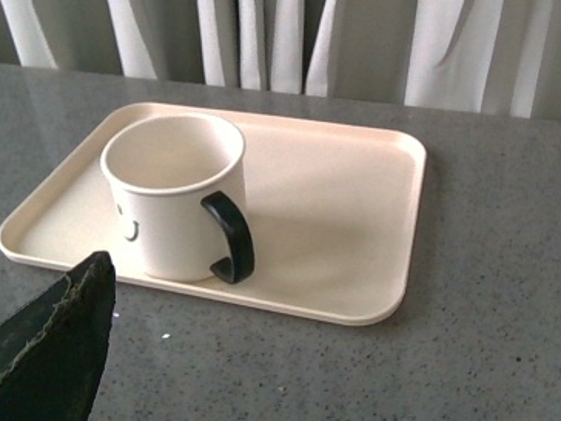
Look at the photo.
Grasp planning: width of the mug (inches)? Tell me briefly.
My estimate is 3.3 inches.
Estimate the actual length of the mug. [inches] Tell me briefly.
Estimated 4.7 inches.
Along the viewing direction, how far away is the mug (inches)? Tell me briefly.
Its depth is about 18.4 inches.
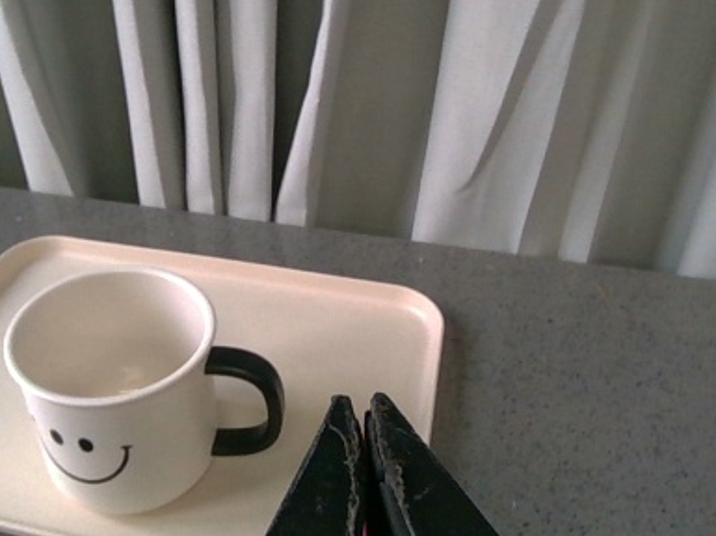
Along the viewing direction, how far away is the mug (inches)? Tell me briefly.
Its depth is about 15.6 inches.
